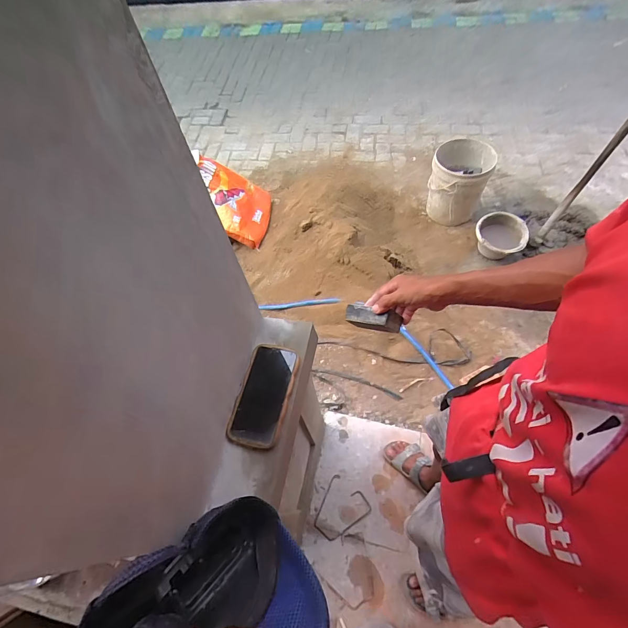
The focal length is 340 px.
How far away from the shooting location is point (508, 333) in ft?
5.133

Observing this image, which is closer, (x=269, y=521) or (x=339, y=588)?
(x=269, y=521)

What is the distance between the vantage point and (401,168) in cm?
210.3

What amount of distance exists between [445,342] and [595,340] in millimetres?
1259

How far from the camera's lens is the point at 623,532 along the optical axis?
0.196 meters

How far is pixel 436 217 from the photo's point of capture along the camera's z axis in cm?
184.9

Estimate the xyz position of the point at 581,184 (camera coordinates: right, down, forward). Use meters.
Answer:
(1.137, -0.549, 1.460)

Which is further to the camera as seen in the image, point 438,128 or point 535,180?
point 438,128

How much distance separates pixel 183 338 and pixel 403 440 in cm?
109.7

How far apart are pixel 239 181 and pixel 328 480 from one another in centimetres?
156.8

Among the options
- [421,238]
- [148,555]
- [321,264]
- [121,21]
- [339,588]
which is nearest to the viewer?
[121,21]

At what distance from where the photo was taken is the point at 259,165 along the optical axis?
7.494ft

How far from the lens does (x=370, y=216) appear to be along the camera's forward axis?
1856 millimetres

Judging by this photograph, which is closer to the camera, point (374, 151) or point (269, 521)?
point (269, 521)

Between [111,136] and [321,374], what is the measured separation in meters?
1.230

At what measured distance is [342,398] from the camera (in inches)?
53.27

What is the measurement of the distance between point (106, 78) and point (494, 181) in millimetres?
2178

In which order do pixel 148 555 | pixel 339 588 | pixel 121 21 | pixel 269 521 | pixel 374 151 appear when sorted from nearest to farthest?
pixel 121 21, pixel 148 555, pixel 269 521, pixel 339 588, pixel 374 151

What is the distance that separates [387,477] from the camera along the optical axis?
118.8cm

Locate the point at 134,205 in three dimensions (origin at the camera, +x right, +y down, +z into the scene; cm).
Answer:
(-14.0, -8.4, 26.8)

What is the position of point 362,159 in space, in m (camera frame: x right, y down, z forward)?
(0.311, -0.989, 2.202)

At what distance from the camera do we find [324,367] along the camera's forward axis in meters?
1.413

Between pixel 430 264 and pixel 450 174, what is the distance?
0.442m
